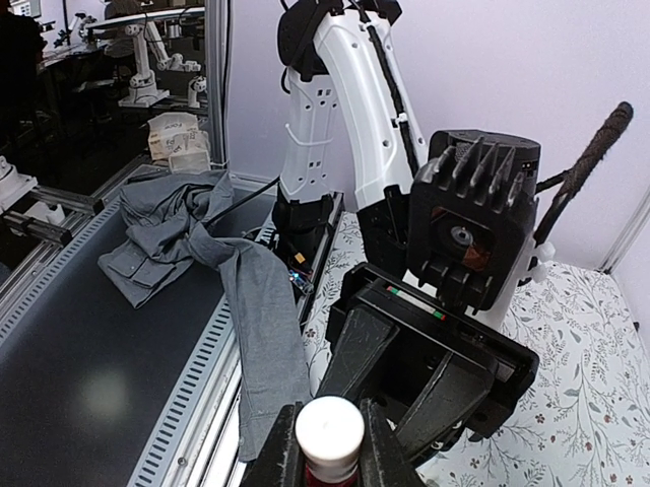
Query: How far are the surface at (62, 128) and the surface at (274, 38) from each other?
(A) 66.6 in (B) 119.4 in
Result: (B)
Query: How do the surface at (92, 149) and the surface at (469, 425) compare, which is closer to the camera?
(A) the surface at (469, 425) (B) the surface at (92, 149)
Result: (A)
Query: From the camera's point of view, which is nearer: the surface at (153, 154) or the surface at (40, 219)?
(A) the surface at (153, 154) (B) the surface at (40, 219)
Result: (B)
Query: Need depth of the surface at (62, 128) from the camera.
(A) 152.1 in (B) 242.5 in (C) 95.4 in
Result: (C)
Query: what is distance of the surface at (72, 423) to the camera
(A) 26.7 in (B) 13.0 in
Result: (B)
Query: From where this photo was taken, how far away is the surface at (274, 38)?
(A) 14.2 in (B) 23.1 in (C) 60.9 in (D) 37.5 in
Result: (B)
